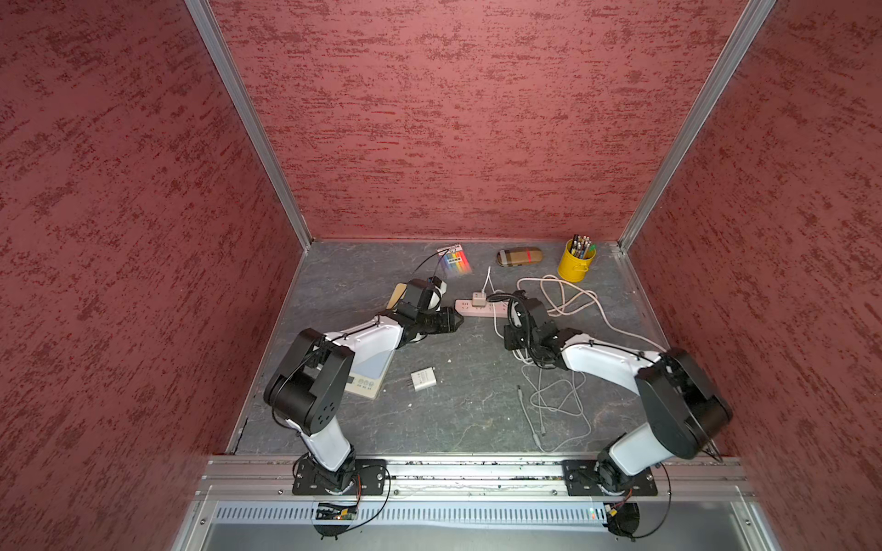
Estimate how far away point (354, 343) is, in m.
0.54
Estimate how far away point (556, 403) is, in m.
0.87
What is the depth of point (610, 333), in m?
1.00
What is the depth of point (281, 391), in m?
0.48
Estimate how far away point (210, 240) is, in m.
0.78
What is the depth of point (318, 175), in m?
1.05
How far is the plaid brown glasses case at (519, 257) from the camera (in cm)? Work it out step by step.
Physical span ≈ 16.6 cm
Edge pixels: (495, 257), (543, 257)
Span in the image = 543 − 495 = 48 px
Focal length ≈ 330 px
Distance from the camera = focal length × physical span ÷ span in the image = 330 × 16.6 ÷ 48 = 114.1 cm
